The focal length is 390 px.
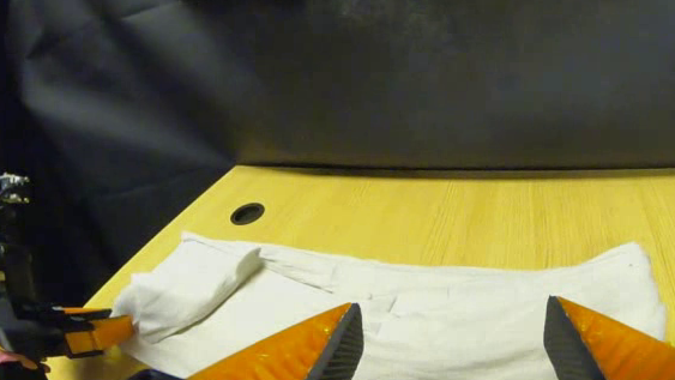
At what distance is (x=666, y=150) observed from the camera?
0.37 m

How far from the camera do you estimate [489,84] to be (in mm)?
431

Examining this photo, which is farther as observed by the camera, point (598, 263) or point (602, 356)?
point (598, 263)

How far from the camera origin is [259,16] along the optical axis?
47.6 cm

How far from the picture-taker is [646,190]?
38.1 cm

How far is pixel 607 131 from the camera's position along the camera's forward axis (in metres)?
0.40

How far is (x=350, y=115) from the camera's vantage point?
1.810 feet

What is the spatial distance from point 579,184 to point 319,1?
44.6 centimetres

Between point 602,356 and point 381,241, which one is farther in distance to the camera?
point 381,241

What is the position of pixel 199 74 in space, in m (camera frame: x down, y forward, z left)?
(-0.205, 0.596, 0.244)

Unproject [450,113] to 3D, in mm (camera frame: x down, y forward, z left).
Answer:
(-116, 486, -149)

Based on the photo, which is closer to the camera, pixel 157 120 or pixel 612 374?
pixel 612 374

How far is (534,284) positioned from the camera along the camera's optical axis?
0.29 m

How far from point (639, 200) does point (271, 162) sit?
1.984ft

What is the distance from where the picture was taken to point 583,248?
0.35 metres

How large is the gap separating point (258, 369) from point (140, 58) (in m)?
0.70

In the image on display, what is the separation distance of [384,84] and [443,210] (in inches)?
8.15

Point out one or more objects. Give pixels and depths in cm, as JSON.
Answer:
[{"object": "trousers", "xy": [447, 319], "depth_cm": 29.9}]
